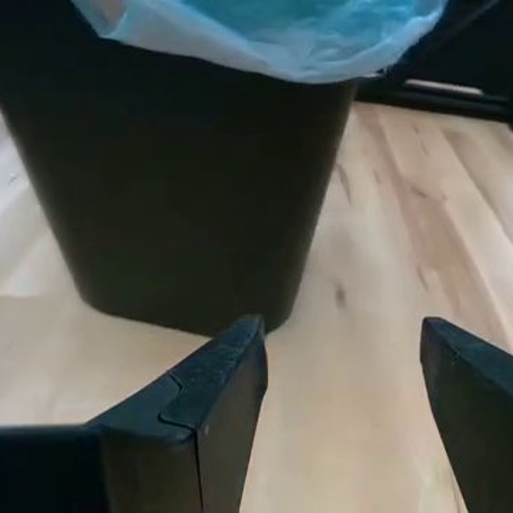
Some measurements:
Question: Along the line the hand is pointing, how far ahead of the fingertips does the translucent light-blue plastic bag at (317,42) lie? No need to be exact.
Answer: Roughly 8 cm.

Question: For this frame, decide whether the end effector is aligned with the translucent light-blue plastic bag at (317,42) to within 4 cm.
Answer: No.

